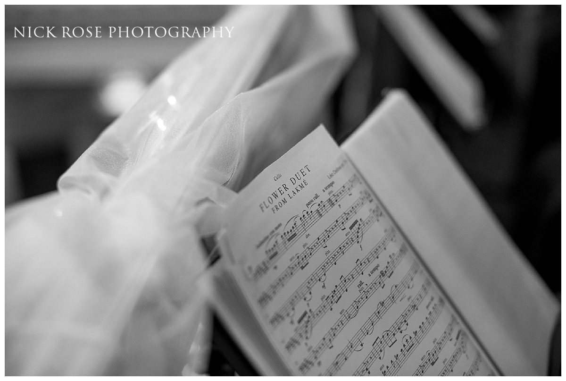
<question>From this vantage point, how far off is the sheet music book? I need it in meters. Just the number.</question>
<answer>0.825</answer>
<question>Set the gripper width for the open sheet music page: how wide is it? I need it in meters. Just the number.</question>
<answer>0.169</answer>
<question>how wide the sheet music book is? I need it in meters. Just the number.</question>
<answer>0.365</answer>
